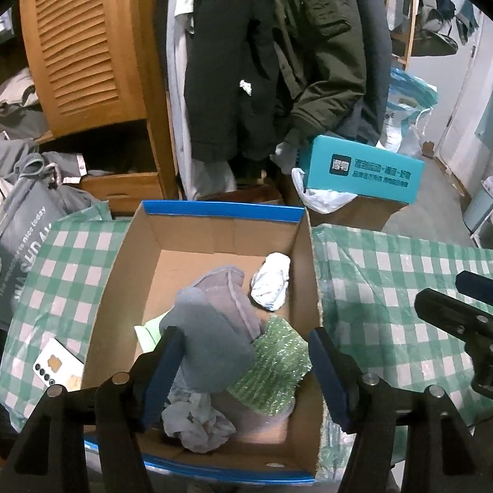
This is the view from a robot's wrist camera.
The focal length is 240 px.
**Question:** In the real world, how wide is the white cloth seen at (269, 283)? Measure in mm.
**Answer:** 49

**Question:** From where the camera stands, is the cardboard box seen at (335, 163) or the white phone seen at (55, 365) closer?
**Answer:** white phone

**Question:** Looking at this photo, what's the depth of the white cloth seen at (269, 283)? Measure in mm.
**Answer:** 310

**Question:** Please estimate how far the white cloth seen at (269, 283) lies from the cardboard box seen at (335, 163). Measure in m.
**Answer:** 0.383

